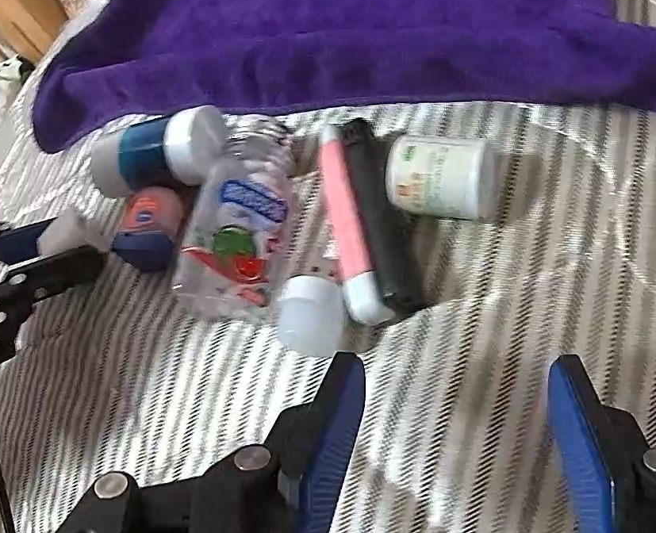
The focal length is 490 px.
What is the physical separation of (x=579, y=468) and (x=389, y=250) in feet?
0.324

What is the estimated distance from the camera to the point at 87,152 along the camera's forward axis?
0.302 m

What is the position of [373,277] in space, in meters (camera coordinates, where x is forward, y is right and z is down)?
(0.160, 0.015, 0.004)

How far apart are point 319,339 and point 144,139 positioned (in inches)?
5.17

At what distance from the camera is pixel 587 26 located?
0.447 feet

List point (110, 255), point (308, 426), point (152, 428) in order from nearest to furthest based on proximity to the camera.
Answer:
point (308, 426) → point (152, 428) → point (110, 255)

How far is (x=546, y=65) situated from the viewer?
0.149 m

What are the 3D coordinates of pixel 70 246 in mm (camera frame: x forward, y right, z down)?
(228, -135, -8)

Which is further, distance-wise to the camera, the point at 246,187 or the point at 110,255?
the point at 110,255

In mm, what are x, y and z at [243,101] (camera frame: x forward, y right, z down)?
(231, -45, -80)

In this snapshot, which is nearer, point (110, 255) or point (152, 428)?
point (152, 428)

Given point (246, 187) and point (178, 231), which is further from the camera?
point (178, 231)

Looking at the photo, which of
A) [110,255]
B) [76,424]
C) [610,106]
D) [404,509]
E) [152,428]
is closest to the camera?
[404,509]

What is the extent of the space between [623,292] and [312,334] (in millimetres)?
103

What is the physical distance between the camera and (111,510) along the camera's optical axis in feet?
0.227

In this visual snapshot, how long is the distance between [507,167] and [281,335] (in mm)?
103

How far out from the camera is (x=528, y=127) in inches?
6.91

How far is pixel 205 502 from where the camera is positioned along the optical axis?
0.071 meters

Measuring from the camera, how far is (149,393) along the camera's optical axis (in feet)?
0.651

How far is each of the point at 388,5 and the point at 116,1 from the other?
23.0 centimetres

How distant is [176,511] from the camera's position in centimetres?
7.5

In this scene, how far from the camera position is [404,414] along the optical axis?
0.501 ft

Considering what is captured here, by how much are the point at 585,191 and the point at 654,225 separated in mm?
28
